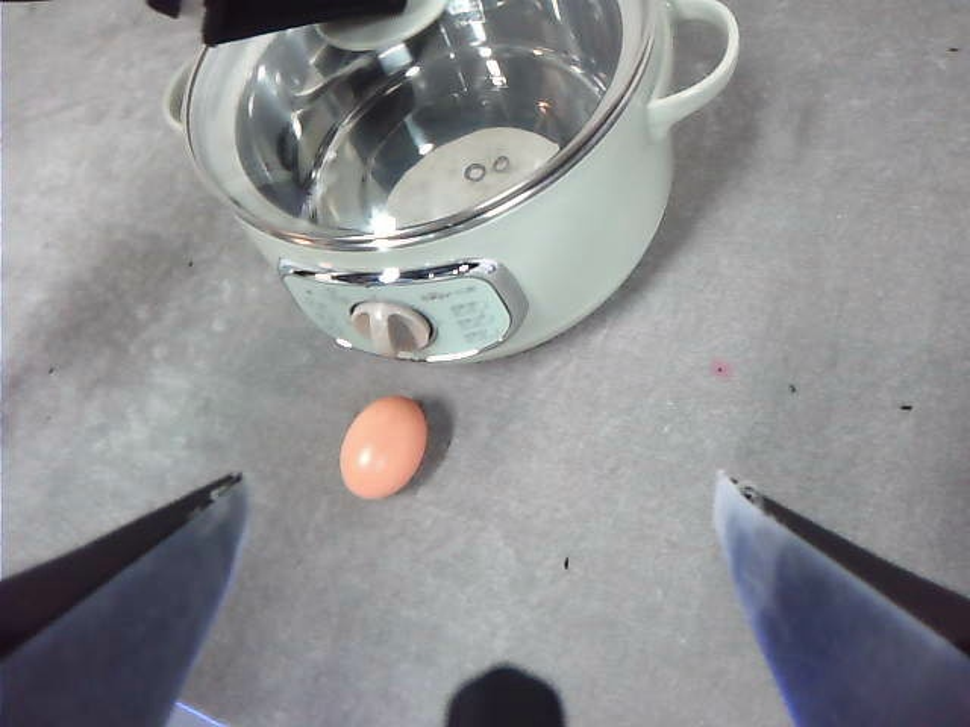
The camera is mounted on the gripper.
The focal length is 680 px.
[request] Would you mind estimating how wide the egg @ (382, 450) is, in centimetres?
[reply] Around 4.3 centimetres across.
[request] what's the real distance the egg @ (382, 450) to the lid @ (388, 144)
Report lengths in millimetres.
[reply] It's about 212 millimetres.
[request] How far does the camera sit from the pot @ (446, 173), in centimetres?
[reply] The camera is 45.0 centimetres from the pot @ (446, 173).
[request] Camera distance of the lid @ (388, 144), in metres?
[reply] 0.451 metres.
